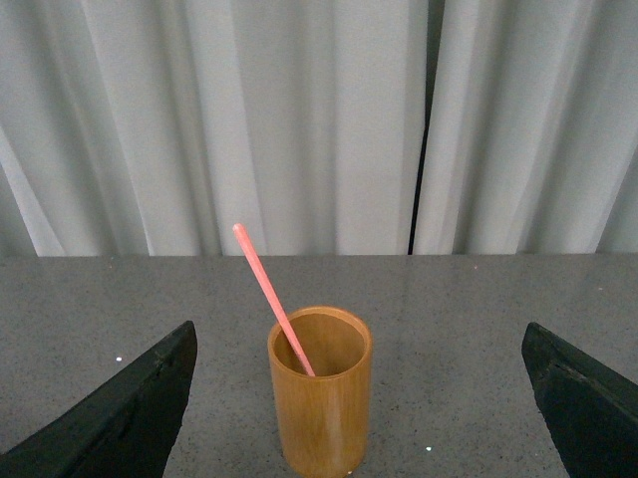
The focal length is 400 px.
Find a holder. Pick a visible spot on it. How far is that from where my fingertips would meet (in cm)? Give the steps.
Where the fingertips would meet: pixel (350, 333), depth ~ 10.0 cm
Holder: pixel (320, 392), depth ~ 28.4 cm
Forward = object depth - fingertip depth = 28.4 - 10.0 = 18.4 cm
Right of the fingertips ~ -0.7 cm
Down from the fingertips ~ 8.4 cm
Total distance = sqrt(forward**2 + right**2 + down**2) = sqrt(18.4**2 + (-0.7)**2 + 8.4**2) = 20.2 cm
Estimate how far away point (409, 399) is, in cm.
41.6
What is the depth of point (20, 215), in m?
0.657
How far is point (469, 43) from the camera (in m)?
0.490
